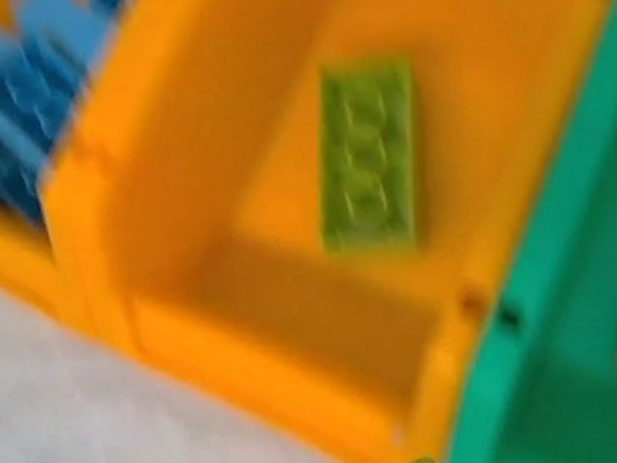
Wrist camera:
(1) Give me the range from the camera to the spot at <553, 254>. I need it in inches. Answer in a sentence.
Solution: From the viewpoint of this photo, the spot at <553, 254> is 7.2 in away.
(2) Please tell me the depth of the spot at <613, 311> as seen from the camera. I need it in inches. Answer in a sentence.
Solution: From the lens, the spot at <613, 311> is about 9.7 in away.
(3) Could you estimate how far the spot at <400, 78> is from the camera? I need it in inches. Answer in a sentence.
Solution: From where the picture was taken, the spot at <400, 78> is about 10.4 in away.
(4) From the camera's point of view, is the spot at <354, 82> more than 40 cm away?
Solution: No
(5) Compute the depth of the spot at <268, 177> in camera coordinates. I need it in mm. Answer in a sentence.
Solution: The distance between the lens and the spot at <268, 177> is 295 mm.
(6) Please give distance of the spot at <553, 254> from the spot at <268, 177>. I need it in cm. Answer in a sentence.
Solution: Going straight from the spot at <553, 254> to the spot at <268, 177> covers 13.5 cm.
